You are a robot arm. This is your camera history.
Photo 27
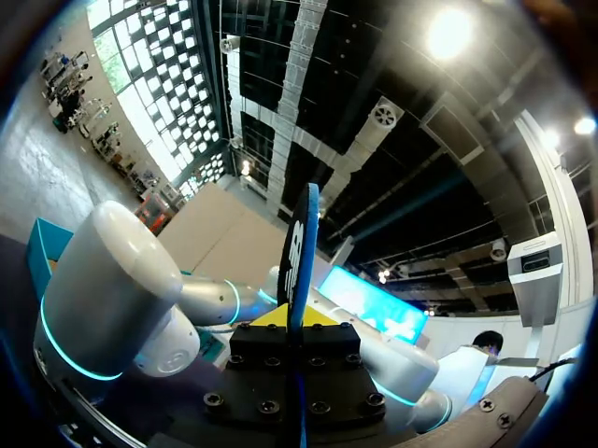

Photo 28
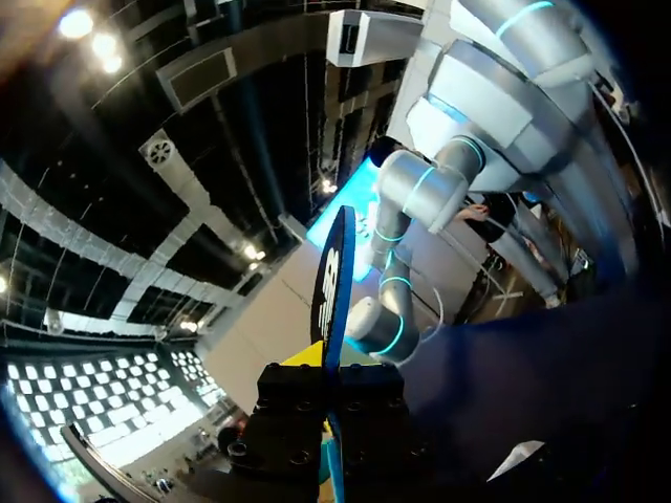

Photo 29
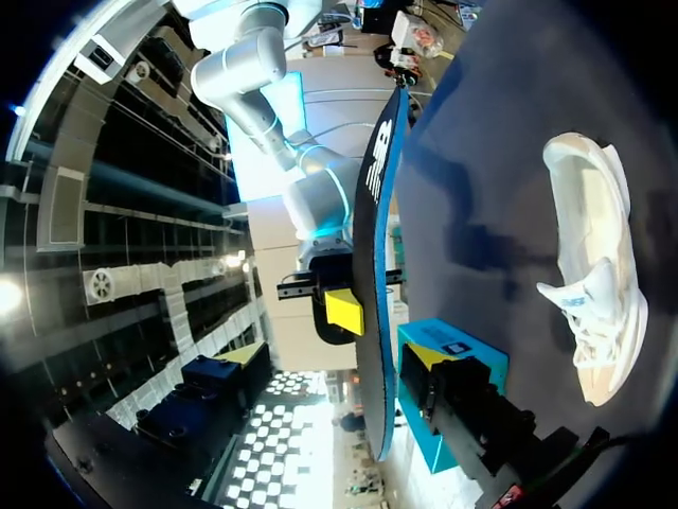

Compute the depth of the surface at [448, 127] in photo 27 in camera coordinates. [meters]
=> 3.10
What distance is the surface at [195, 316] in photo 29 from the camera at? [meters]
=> 5.67
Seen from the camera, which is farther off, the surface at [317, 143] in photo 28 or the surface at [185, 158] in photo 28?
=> surface at [317, 143] in photo 28
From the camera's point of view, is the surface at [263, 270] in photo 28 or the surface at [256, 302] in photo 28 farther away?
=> surface at [263, 270] in photo 28
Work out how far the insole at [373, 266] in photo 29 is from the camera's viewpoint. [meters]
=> 0.11
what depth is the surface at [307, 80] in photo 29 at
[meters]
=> 1.96
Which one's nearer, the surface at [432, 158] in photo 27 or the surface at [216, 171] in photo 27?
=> surface at [432, 158] in photo 27
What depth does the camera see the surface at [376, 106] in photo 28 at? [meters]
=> 6.52
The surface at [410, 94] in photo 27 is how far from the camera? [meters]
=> 3.24
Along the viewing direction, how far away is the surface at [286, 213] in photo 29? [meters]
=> 2.08
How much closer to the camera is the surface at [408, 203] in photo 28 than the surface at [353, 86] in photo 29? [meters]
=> 1.59
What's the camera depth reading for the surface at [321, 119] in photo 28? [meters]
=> 5.90
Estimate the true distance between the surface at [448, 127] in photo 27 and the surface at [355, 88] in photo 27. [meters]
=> 2.50
